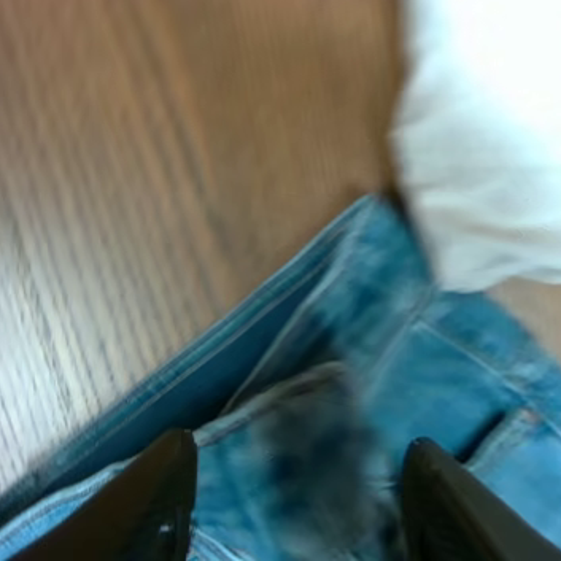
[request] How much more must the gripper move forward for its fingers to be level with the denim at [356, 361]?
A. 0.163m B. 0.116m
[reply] B
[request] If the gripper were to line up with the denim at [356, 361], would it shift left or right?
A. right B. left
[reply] A
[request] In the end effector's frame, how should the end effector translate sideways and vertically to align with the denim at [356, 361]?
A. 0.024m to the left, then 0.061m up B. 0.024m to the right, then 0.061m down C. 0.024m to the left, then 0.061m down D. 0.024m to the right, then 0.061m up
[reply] B
